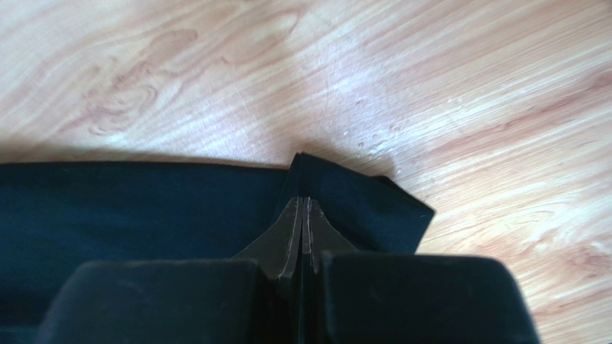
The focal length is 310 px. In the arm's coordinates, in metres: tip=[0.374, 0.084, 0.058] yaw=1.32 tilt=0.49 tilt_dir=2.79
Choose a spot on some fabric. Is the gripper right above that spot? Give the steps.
Fabric: at (88, 210)
Going straight down, the gripper lands at: (298, 172)
Offset right in the picture ≈ -0.133 m
Offset up in the picture ≈ -0.024 m
Picture right, in the arm's axes = (cos(yaw), sin(yaw)) = (cos(1.32), sin(1.32)) = (0.248, 0.969)
Picture up, in the arm's axes = (-sin(yaw), cos(yaw)) = (-0.969, 0.248)
Move = offset right * picture right + offset up * picture up = -0.133 * (0.248, 0.969) + (-0.024) * (-0.969, 0.248) = (-0.010, -0.135) m
New position = tip + move = (0.374, 0.084) + (-0.010, -0.135) = (0.364, -0.051) m
Length of the move = sqrt((-0.010)^2 + (-0.135)^2) = 0.135 m
Lined up (within 0.02 m)? 0.135 >= 0.02, so no
